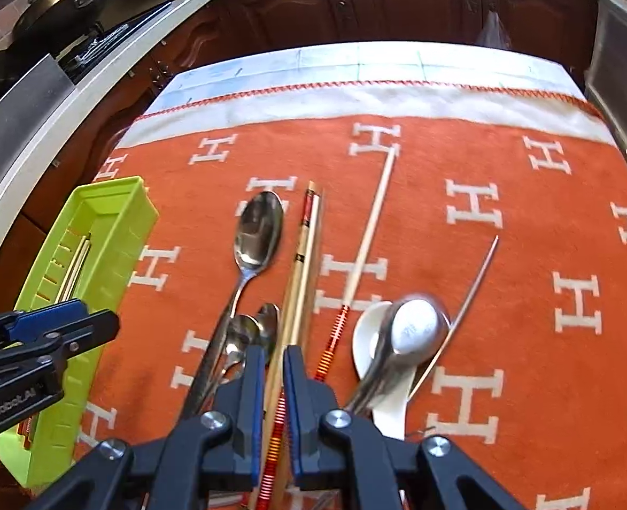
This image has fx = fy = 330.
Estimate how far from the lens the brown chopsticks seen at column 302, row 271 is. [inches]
In camera coordinates, the brown chopsticks seen at column 302, row 271 has a depth of 9.0 inches.
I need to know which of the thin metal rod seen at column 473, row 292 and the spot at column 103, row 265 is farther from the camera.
Between the thin metal rod seen at column 473, row 292 and the spot at column 103, row 265, the more distant from the lens is the spot at column 103, row 265.
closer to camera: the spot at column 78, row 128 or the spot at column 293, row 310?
Between the spot at column 78, row 128 and the spot at column 293, row 310, the one more in the foreground is the spot at column 293, row 310.
